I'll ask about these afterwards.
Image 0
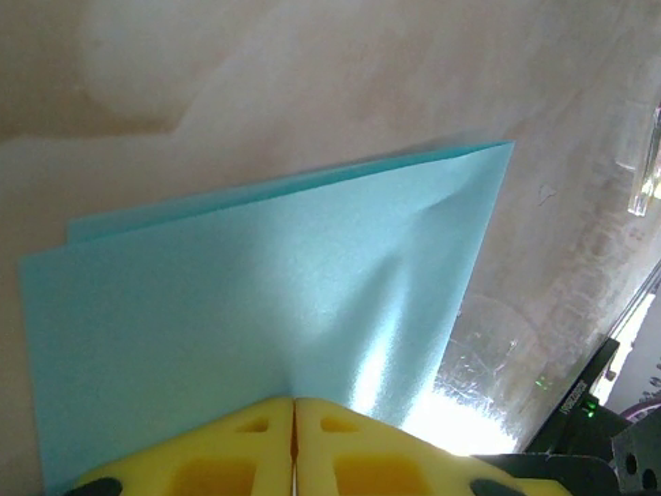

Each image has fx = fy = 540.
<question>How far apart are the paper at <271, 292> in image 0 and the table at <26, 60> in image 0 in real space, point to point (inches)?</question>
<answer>around 1.8 inches</answer>
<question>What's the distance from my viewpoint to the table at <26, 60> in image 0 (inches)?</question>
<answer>around 1.6 inches</answer>
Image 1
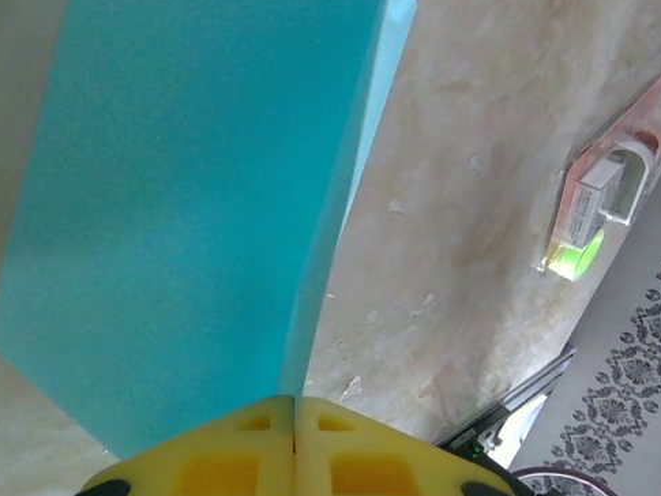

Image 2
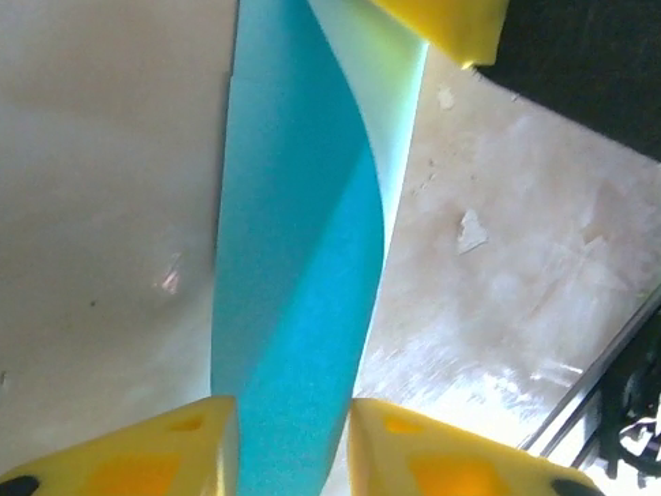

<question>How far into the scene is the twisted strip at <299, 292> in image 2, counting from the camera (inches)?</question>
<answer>around 3.9 inches</answer>
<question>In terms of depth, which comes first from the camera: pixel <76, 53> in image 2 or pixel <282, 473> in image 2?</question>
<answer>pixel <76, 53> in image 2</answer>
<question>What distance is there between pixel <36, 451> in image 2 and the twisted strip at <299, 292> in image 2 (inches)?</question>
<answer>around 2.0 inches</answer>
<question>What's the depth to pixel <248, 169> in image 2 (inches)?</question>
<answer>around 3.8 inches</answer>
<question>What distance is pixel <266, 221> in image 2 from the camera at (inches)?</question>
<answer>around 3.8 inches</answer>
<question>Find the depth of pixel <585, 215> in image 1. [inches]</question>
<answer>around 13.9 inches</answer>
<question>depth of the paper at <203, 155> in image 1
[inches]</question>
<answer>around 4.5 inches</answer>
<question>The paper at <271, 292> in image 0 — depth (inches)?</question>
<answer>around 3.1 inches</answer>
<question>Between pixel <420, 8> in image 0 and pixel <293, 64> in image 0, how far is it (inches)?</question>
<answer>around 1.0 inches</answer>
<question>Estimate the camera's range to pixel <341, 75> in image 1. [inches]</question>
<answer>around 5.2 inches</answer>
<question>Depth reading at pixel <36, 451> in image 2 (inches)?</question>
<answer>around 3.2 inches</answer>
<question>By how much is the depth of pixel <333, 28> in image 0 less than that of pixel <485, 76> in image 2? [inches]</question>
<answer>0.8 inches</answer>
